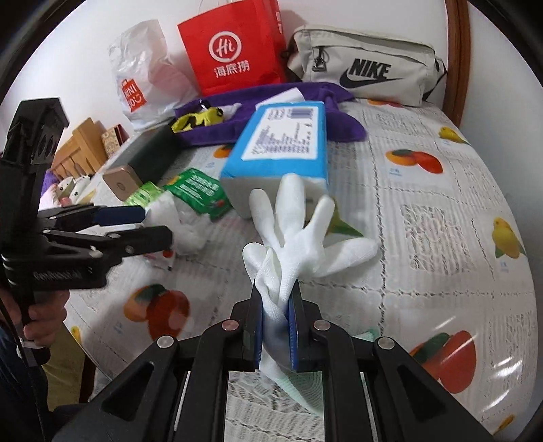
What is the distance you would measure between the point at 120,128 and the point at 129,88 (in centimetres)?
47.2

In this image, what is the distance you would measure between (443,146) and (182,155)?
17.58 inches

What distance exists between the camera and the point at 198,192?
0.788 ft

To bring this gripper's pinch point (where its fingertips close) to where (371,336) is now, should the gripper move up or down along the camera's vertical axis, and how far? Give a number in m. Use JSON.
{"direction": "down", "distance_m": 0.034}

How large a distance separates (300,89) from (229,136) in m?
0.22

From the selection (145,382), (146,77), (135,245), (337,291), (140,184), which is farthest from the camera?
(146,77)

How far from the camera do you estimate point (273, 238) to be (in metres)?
0.12

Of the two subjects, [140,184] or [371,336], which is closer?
[371,336]

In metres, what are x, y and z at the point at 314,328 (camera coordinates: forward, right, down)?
(0.072, 0.014, 0.036)

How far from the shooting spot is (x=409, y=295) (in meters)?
0.13

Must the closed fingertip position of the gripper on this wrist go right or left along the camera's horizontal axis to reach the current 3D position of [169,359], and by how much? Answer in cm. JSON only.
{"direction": "left", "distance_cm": 3.6}

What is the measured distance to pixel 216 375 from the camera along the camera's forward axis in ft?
0.16

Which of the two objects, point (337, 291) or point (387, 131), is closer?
point (337, 291)

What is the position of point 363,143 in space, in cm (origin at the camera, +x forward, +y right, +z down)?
(25.8, 12.3, -12.3)

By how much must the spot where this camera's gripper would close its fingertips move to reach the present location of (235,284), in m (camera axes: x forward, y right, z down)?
(0.036, -0.035, 0.007)

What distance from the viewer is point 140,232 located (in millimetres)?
123

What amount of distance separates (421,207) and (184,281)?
0.810ft

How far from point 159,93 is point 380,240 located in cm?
58.8

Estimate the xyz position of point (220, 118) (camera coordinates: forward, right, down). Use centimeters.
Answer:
(34.4, -10.6, -21.3)

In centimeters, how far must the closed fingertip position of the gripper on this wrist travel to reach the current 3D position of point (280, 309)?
3.6

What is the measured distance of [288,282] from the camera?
10.3cm

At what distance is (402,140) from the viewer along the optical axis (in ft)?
0.84

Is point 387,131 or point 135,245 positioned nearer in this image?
point 135,245

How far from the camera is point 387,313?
0.425ft

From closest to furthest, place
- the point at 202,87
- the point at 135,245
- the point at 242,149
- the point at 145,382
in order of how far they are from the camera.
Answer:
the point at 145,382
the point at 135,245
the point at 242,149
the point at 202,87

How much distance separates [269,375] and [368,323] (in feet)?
0.26

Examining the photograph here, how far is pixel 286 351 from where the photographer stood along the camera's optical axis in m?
0.09
